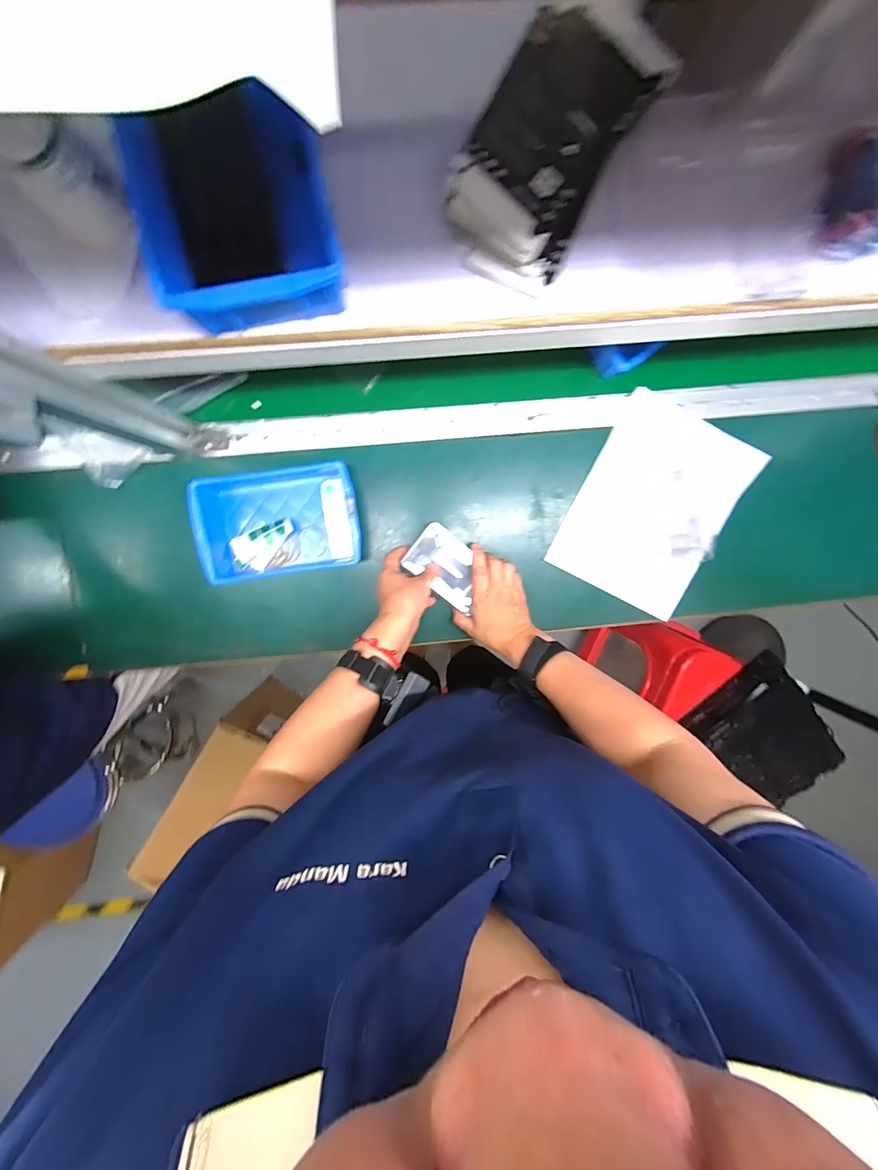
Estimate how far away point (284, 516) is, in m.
0.52
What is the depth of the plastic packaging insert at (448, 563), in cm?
57.5
